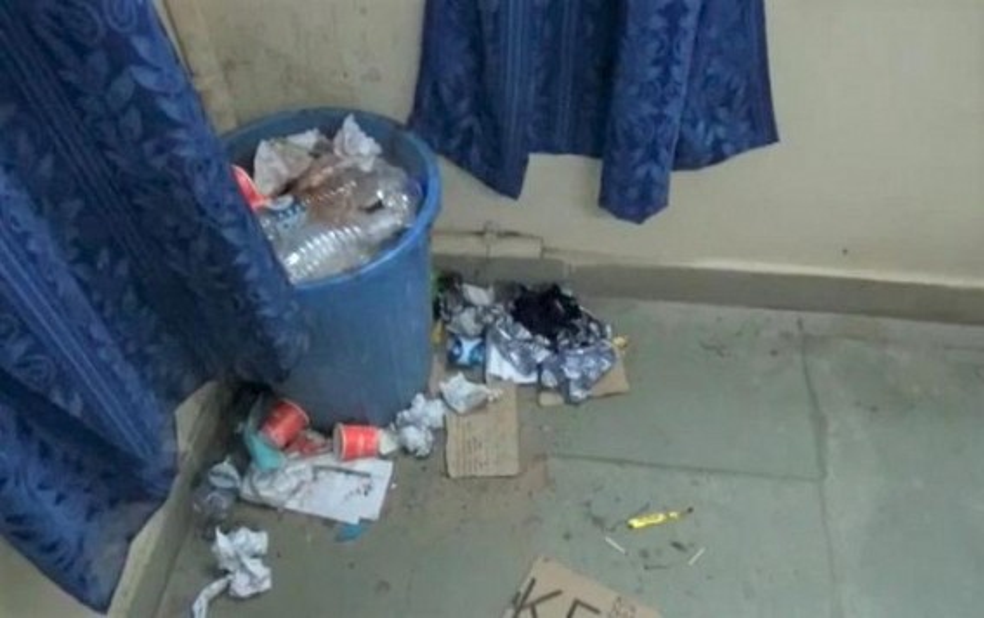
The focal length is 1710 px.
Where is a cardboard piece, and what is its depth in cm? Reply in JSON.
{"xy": [485, 438], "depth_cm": 252.7}
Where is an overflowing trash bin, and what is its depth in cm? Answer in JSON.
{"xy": [349, 254], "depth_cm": 233.5}
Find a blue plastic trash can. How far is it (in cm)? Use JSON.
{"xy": [367, 295], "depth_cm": 229.4}
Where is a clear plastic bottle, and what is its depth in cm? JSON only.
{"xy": [339, 245], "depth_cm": 233.3}
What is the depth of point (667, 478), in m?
2.477
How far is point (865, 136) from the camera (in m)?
2.454
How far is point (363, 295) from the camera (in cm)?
229.1
